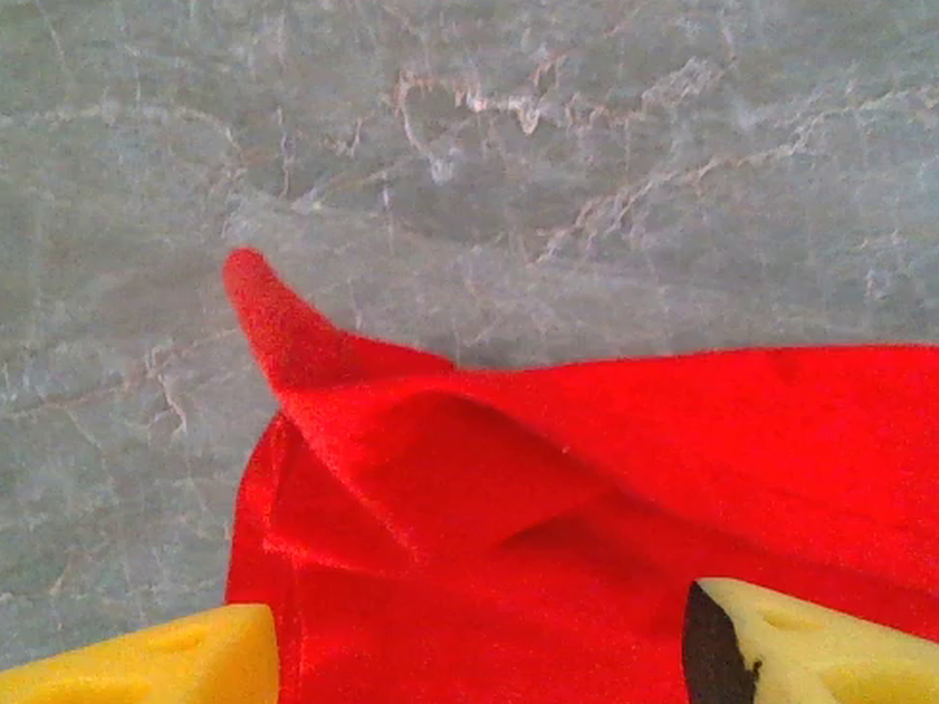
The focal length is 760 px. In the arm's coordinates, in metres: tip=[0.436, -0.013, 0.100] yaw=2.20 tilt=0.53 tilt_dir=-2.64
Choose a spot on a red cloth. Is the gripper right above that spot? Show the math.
Red cloth: at (471, 545)
Spot straight below the gripper: (455, 518)
Gap right in the image ~ 0.003 m
Gap up in the image ~ -0.007 m
Image right, in the arm's axes = (cos(yaw), sin(yaw)) = (cos(2.20), sin(2.20)) = (-0.589, 0.808)
Image up, in the arm's axes = (-sin(yaw), cos(yaw)) = (-0.808, -0.589)
Move = gap right * image right + gap up * image up = 0.003 * (-0.589, 0.808) + (-0.007) * (-0.808, -0.589) = (0.004, 0.007) m
Target = tip + move = (0.436, -0.013) + (0.004, 0.007) = (0.440, -0.006) m
Distance to move = sqrt(0.004**2 + 0.007**2) = 0.008 m
Lined up (within 0.02 m)? 0.008 < 0.02, so yes
